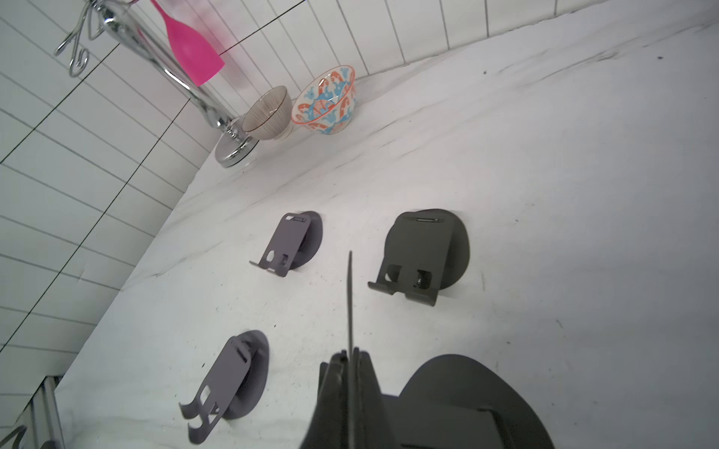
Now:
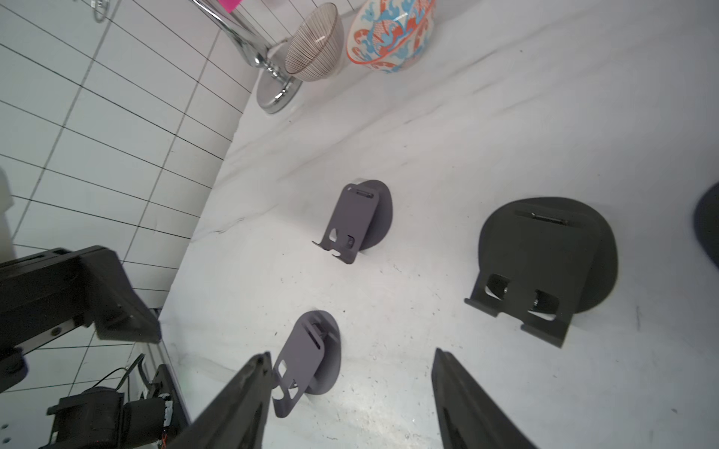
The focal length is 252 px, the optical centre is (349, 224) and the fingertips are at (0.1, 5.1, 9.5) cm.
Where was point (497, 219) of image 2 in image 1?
[394, 224]
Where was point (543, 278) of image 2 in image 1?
[421, 260]
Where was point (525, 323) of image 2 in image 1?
[409, 292]
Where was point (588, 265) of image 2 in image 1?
[447, 246]
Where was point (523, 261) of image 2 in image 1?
[409, 251]
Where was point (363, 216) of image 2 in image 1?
[296, 236]
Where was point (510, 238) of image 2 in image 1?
[402, 237]
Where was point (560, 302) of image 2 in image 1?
[432, 274]
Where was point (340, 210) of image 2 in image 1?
[277, 234]
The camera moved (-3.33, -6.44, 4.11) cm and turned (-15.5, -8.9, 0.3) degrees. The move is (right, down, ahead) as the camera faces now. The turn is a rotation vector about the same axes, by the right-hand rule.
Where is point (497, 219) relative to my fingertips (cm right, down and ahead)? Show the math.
Match in image 1: (394, 224)
Lens distortion: small
Corrected for the turn = (394, 224) rotated by (15.5, 8.9, -0.3) degrees = (439, 152)
Parallax in y = 152 - 219 = -67 px
Pixels from centre = 152 - 224 = -72 px
Depth = (focal length * move down - pixels from centre * move ahead) / parallax = (252 * (-6.44) - (-72) * 4.11) / (-67) = (-1622.88 - (-295.92)) / (-67) = -1326.96 / (-67) = 19.8 cm
Right of the camera ~ 11.8 cm
Down from the camera ~ -0.3 cm
From the fingertips = (right, down, depth) - fingertips = (11.8, -0.3, 19.8) - (0.1, 5.1, 9.5) = (11.7, -5.4, 10.3) cm
Between the fingers? no
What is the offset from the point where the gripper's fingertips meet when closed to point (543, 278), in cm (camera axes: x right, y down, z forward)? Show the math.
Match in image 1: (421, 260)
Lens distortion: small
Corrected for the turn = (421, 260) rotated by (15.5, 8.9, -0.3) degrees = (466, 191)
Parallax in y = 191 - 278 = -87 px
Pixels from centre = 191 - 224 = -33 px
Depth = (focal length * move down - pixels from centre * move ahead) / parallax = (252 * (-6.44) - (-33) * 4.11) / (-87) = (-1622.88 - (-135.63)) / (-87) = -1487.25 / (-87) = 17.1 cm
Right of the camera ~ 13.3 cm
Down from the camera ~ 3.4 cm
From the fingertips = (right, down, depth) - fingertips = (13.3, 3.4, 17.1) - (0.1, 5.1, 9.5) = (13.2, -1.7, 7.6) cm
Between the fingers? no
